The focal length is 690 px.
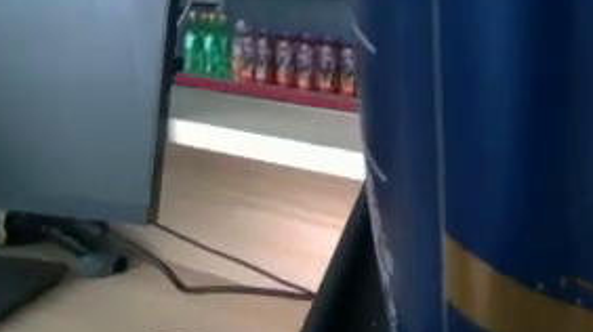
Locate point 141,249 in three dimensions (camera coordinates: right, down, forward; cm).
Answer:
(-13.1, 7.4, 64.7)

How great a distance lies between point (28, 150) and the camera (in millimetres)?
480

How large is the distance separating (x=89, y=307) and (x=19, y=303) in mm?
47

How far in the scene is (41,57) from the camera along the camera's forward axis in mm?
476

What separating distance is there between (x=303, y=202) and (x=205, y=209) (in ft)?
0.318

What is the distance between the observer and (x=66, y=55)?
0.470m

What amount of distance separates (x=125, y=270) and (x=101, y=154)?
18.2cm

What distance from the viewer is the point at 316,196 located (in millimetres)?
559

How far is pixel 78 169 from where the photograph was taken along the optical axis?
47.0 cm

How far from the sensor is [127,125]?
1.509 ft

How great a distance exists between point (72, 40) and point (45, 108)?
0.046m

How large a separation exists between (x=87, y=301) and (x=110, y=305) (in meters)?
0.019

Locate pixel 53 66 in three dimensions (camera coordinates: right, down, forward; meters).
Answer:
(-0.148, -0.063, 0.473)

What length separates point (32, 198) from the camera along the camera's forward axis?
0.483 meters

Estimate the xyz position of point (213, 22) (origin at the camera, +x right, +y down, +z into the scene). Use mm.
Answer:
(-229, -426, 2130)

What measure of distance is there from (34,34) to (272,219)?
0.219 meters

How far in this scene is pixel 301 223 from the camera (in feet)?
1.868

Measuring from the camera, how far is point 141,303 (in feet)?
1.827
